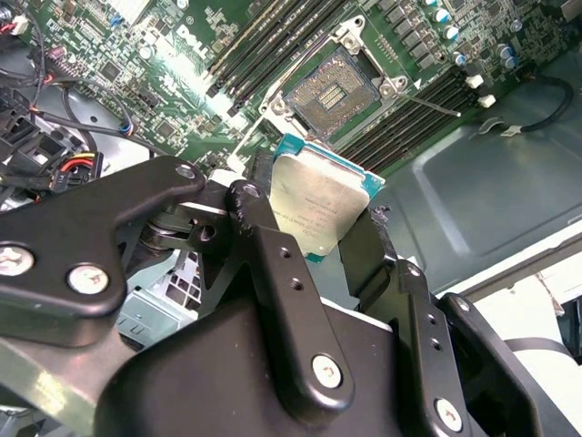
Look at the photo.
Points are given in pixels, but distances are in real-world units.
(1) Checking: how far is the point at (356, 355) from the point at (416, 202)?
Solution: It comes to 0.224m.
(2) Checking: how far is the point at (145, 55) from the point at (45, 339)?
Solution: It comes to 0.265m.
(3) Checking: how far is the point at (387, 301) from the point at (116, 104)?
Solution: It comes to 0.278m.
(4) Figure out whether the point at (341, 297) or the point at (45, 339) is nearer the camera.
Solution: Should be the point at (45, 339).
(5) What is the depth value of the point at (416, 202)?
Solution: About 0.281m from the camera.
